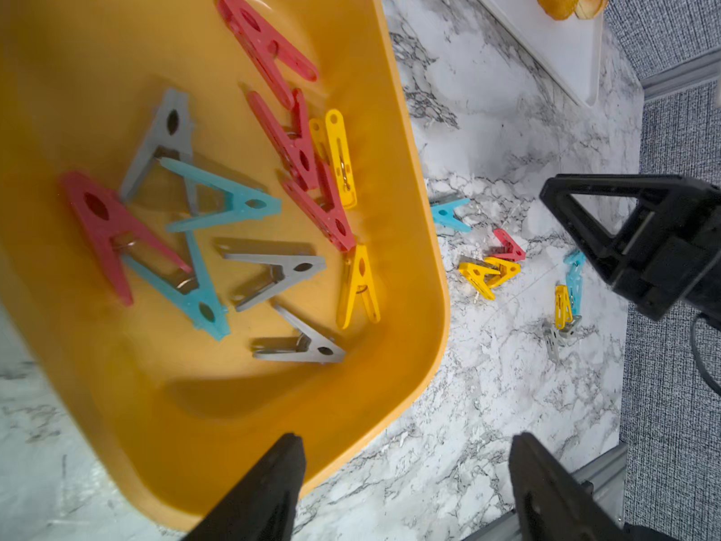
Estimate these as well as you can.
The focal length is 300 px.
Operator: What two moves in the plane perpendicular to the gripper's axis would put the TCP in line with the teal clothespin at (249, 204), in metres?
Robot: left: 0.081 m, then up: 0.046 m
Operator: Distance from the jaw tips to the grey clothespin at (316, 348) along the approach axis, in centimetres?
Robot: about 8.7 cm
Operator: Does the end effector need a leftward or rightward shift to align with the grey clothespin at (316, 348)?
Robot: left
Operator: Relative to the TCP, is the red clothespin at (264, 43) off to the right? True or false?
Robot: false
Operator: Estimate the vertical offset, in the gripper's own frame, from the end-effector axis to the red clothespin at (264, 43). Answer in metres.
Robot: up: 0.119 m
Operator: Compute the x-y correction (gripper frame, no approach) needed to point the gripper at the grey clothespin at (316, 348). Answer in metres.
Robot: left: 0.052 m, then down: 0.036 m
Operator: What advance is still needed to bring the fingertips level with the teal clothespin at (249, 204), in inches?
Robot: about 3.9 in
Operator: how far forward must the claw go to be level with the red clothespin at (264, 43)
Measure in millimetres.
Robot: about 138 mm
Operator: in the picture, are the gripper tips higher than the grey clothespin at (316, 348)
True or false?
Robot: false
